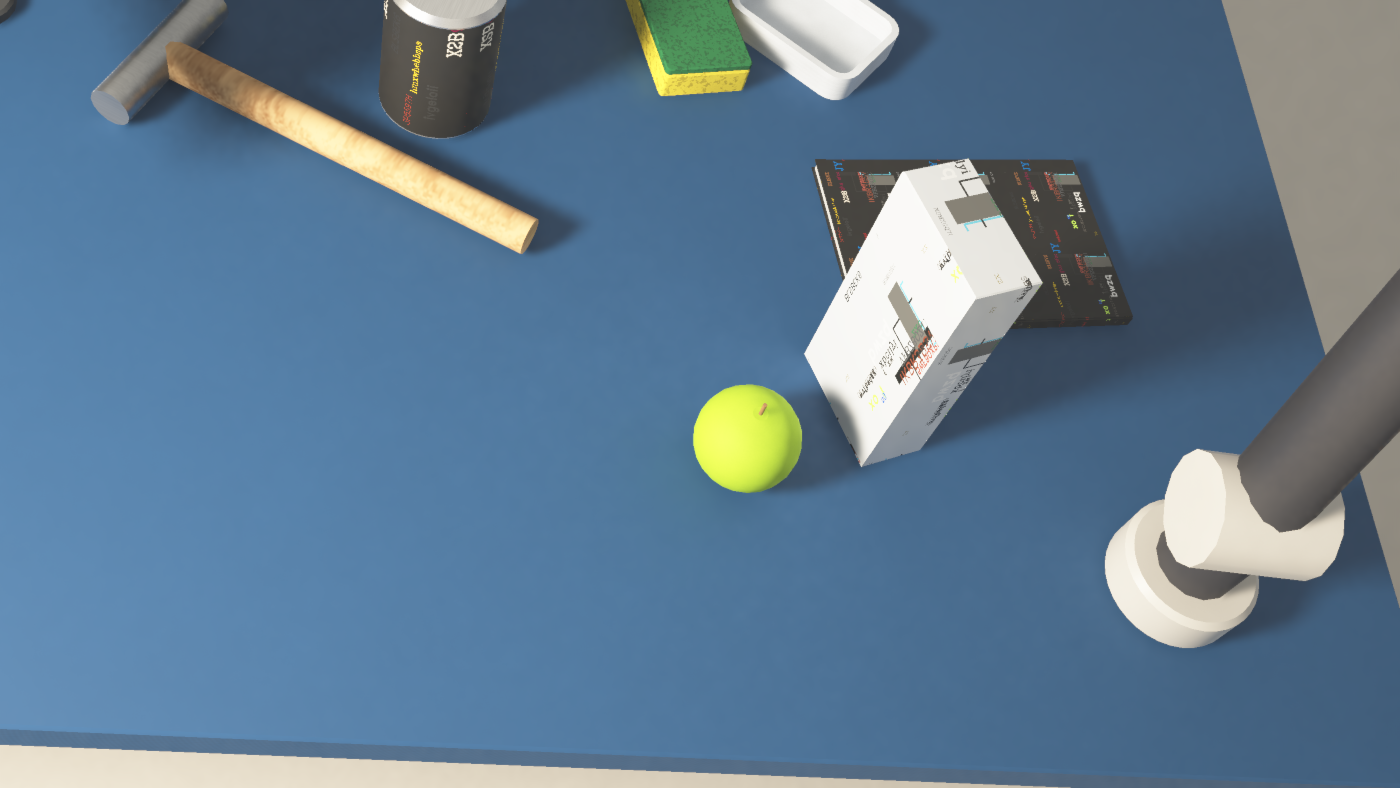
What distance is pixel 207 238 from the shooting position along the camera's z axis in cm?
89.9

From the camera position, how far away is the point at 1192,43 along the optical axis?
120.7 cm

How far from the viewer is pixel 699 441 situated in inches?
34.01

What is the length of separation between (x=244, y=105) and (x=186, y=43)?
0.197 feet

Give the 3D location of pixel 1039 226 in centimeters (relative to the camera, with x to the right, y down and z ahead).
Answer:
(24.2, -11.9, 105.0)

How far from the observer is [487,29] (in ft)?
2.97

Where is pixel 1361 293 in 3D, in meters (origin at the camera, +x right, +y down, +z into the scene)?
(1.007, -0.153, 2.247)

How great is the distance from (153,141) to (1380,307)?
0.71 m

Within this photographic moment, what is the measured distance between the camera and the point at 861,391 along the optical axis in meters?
0.90

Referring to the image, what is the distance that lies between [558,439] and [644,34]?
1.095 feet

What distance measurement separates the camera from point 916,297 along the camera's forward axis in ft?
2.68

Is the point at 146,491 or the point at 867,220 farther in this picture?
the point at 867,220

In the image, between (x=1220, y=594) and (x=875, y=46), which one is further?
(x=875, y=46)

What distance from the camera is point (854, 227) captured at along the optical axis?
101.0 centimetres

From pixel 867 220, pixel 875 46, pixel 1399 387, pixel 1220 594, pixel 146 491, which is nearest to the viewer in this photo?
pixel 1399 387

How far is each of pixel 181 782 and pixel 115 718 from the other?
2.693ft

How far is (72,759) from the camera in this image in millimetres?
1484

